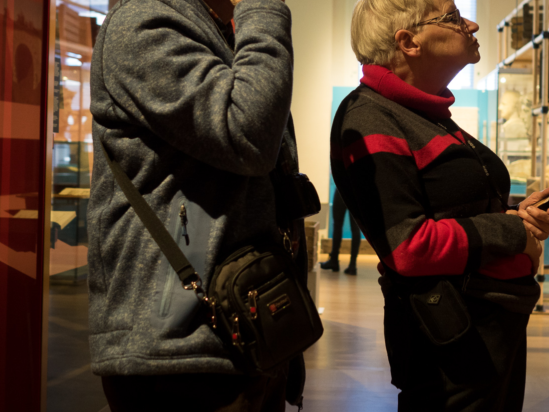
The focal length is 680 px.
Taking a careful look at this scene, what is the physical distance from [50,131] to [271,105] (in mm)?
1809

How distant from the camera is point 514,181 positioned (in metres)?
7.44

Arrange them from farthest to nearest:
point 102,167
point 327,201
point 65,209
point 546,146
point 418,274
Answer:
point 327,201
point 546,146
point 65,209
point 418,274
point 102,167

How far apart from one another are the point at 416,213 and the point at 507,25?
7497 mm

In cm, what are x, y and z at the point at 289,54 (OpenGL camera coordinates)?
(2, 23, -103)

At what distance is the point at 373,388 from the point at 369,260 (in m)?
5.89

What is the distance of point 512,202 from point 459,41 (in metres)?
5.90

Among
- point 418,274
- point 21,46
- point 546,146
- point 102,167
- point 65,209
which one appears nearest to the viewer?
point 102,167

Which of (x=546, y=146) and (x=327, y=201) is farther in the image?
(x=327, y=201)

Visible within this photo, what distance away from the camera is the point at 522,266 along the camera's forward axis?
5.20 ft

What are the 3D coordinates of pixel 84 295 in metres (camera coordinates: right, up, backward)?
(-0.82, -0.38, -3.07)

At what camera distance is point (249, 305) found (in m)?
1.01

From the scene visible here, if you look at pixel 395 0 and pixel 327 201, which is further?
pixel 327 201

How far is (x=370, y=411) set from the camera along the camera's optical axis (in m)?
3.80

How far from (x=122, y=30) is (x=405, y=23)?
867 mm

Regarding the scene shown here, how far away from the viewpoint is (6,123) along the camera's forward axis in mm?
2348

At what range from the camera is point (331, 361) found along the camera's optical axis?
4.79 m

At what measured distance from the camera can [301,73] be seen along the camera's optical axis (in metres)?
9.81

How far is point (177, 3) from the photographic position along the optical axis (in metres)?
1.07

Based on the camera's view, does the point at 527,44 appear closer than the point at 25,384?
No

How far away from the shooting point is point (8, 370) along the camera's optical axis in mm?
2472

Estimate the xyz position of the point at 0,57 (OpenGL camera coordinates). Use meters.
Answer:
(-0.90, 0.49, -2.28)

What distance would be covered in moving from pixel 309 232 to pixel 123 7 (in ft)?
15.6
